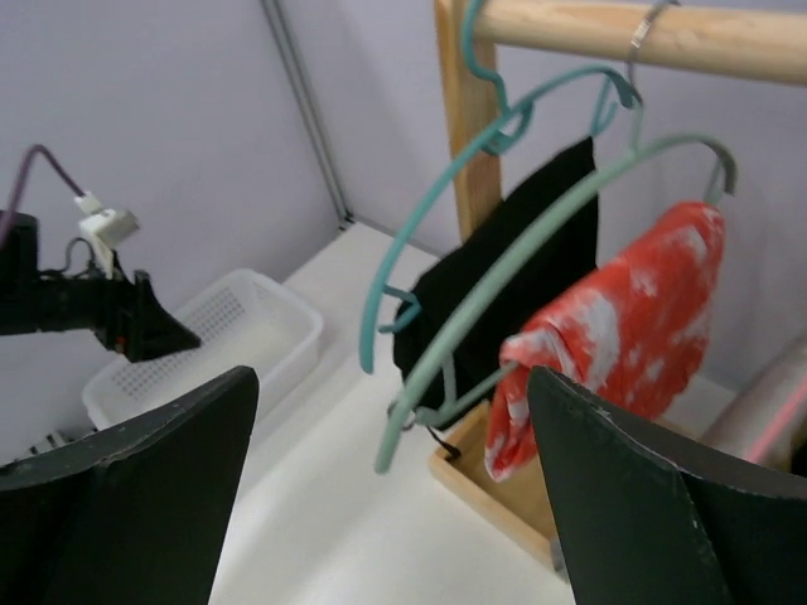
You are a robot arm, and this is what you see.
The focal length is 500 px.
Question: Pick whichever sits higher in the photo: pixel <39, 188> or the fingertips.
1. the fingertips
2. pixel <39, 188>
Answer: 2. pixel <39, 188>

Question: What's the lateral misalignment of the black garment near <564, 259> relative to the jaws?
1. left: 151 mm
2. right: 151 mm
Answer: 2. right: 151 mm

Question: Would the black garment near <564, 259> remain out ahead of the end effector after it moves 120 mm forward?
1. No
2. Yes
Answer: 2. Yes

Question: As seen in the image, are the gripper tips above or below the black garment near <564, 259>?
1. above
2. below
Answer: 2. below

